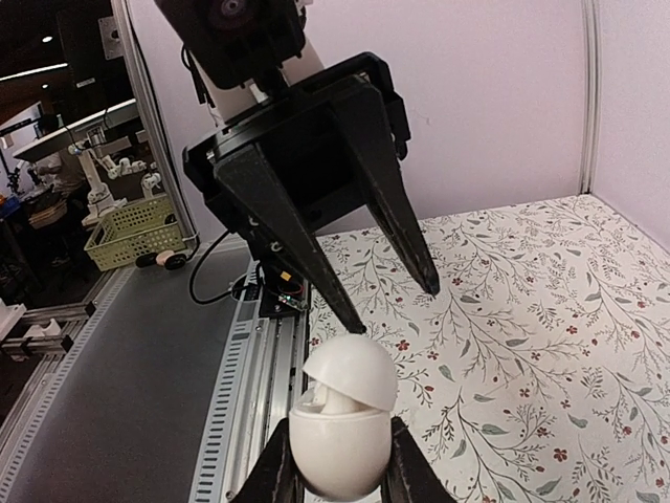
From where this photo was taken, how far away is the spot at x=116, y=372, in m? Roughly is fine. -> I'd estimate 0.50 m.
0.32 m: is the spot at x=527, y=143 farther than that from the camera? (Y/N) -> Y
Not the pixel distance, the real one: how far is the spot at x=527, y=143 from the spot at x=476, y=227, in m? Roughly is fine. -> 0.27 m or so.
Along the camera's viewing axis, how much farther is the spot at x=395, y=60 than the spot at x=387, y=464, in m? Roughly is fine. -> It's 0.58 m farther away.
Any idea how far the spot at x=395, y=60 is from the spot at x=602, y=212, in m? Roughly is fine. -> About 0.58 m apart.
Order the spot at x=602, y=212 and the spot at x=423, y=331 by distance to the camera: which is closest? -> The nearer one is the spot at x=423, y=331.
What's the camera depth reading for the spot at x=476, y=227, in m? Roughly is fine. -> Approximately 0.70 m.
